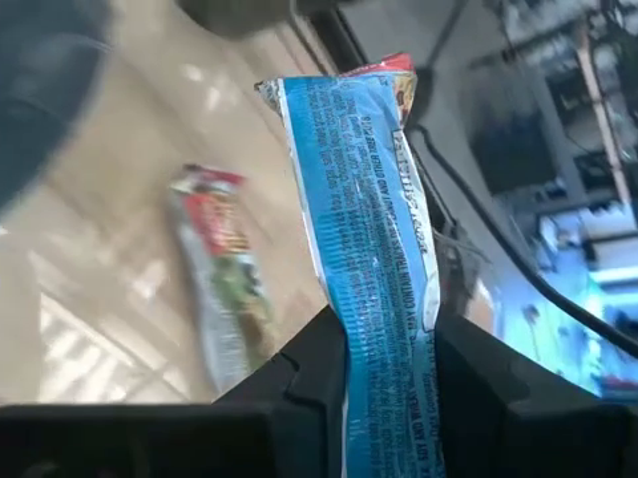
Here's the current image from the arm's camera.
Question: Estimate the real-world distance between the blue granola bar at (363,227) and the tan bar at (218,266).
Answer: 15.3cm.

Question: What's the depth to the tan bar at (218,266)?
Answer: 22.7cm.

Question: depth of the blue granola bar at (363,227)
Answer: 8.7cm.

